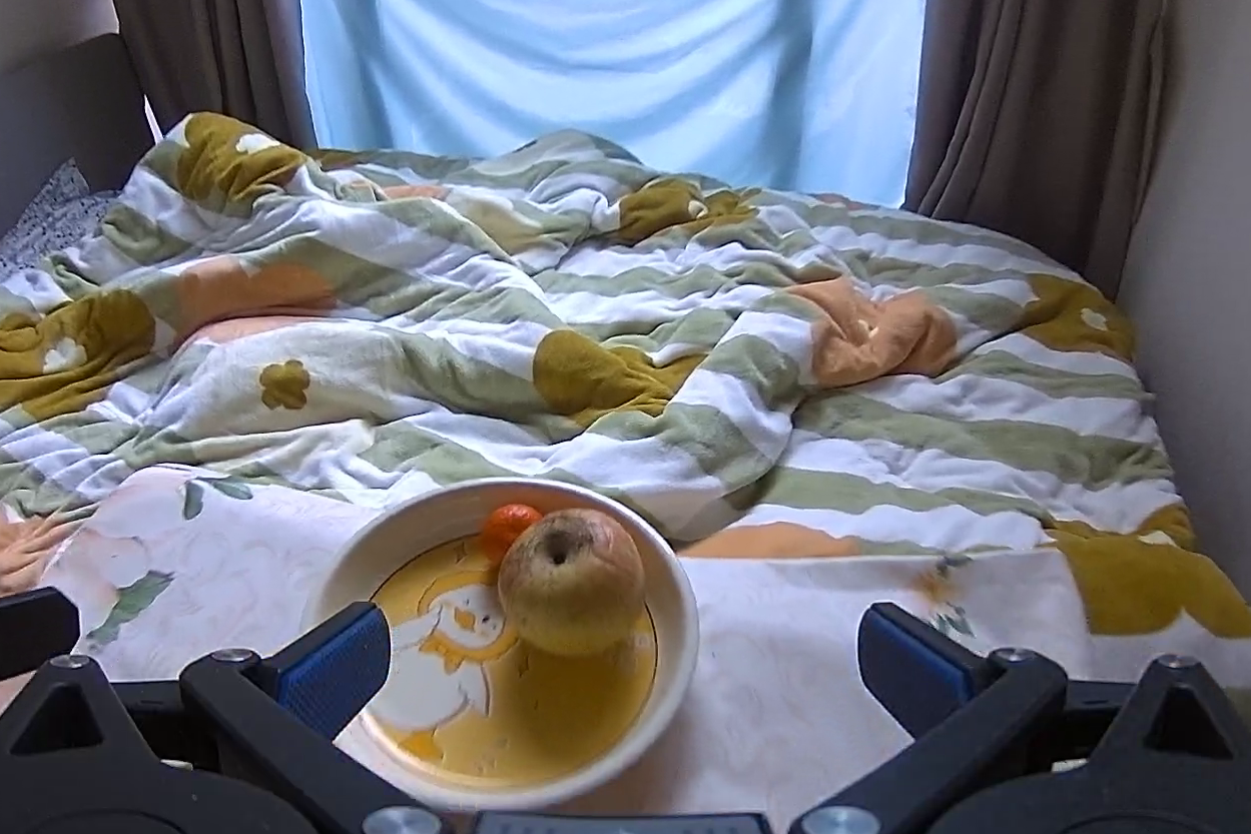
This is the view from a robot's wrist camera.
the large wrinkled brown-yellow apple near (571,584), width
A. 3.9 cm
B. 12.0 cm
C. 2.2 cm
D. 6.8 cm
D.
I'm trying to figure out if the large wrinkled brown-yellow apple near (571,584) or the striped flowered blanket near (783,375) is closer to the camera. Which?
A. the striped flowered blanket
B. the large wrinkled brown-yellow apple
B.
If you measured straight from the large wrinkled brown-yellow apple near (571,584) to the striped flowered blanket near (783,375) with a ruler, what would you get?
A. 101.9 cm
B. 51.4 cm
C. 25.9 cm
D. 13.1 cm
B.
